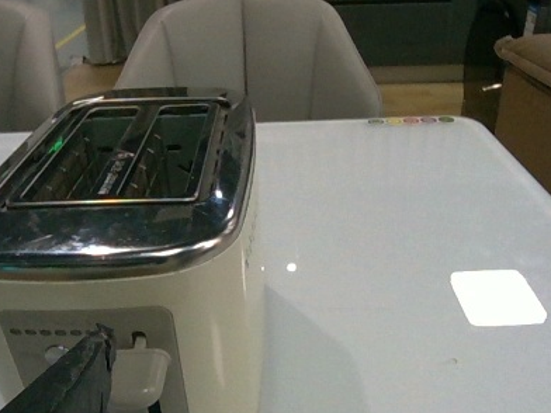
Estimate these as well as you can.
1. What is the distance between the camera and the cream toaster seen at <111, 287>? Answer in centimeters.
Depth: 25.5 cm.
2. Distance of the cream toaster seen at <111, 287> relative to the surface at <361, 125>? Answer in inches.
About 26.2 in.
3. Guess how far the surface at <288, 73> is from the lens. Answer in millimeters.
1051 mm, roughly.
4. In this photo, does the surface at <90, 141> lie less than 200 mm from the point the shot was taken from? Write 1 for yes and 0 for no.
0
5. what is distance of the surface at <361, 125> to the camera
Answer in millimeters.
It's 865 mm away.
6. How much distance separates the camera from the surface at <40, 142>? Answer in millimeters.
Roughly 362 mm.
